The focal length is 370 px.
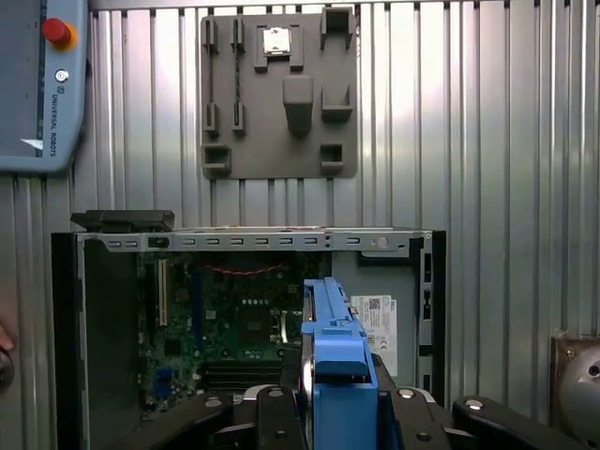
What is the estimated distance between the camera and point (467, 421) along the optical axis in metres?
0.10

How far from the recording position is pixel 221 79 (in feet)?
1.61

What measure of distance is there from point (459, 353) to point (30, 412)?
0.61 m

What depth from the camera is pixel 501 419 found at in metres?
0.10

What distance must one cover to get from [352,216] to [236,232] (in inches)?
8.30

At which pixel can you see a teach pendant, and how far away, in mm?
(42,83), 476 mm

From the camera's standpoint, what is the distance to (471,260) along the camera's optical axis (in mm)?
504

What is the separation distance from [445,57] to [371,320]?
374 millimetres

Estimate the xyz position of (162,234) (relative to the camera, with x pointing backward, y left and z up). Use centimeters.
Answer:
(-33.6, 12.5, -0.4)

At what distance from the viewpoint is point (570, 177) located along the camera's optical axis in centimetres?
49.9

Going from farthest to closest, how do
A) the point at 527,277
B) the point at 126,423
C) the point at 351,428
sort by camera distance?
the point at 527,277 → the point at 126,423 → the point at 351,428

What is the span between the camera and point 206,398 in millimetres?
105

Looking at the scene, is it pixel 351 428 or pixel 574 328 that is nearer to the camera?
pixel 351 428

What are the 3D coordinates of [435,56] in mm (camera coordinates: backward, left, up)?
(-497, -183, 235)

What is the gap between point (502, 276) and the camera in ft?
1.65

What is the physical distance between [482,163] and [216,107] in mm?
364

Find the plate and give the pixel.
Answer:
[278, 93]

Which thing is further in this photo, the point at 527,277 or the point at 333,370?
the point at 527,277

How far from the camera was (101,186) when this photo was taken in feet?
1.68
